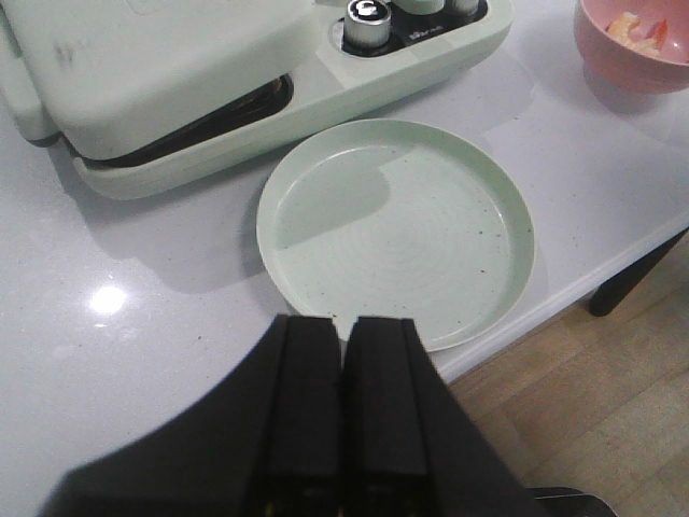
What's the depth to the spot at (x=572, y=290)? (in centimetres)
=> 35.5 cm
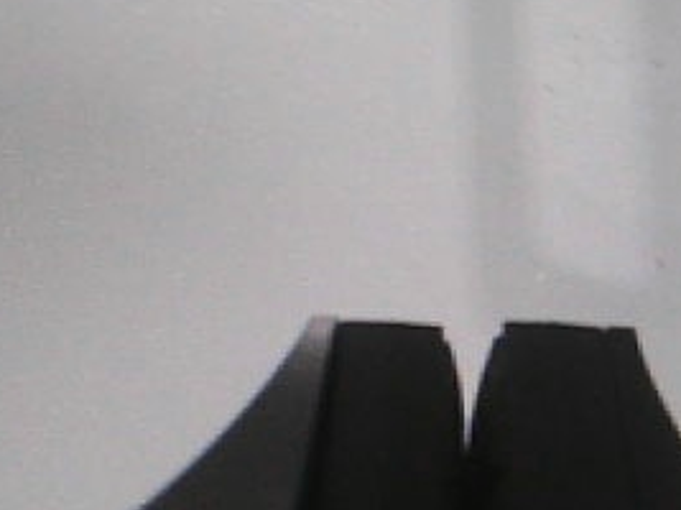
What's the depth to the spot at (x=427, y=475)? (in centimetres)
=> 9.4 cm
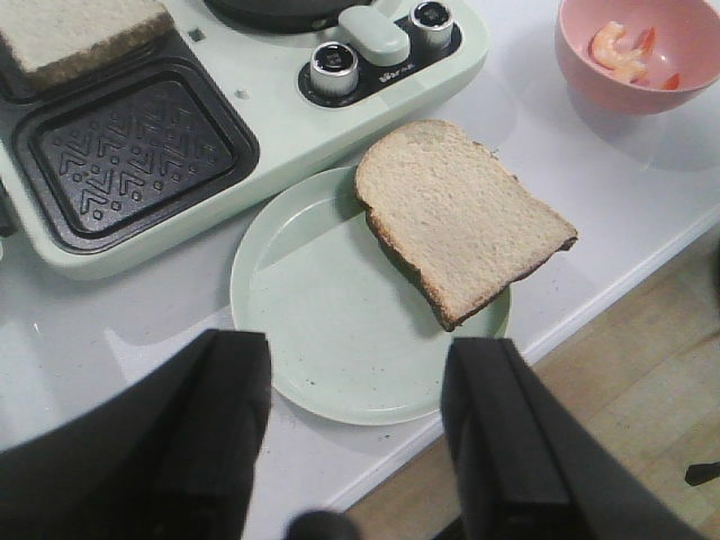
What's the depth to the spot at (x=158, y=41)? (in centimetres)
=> 40.4 cm
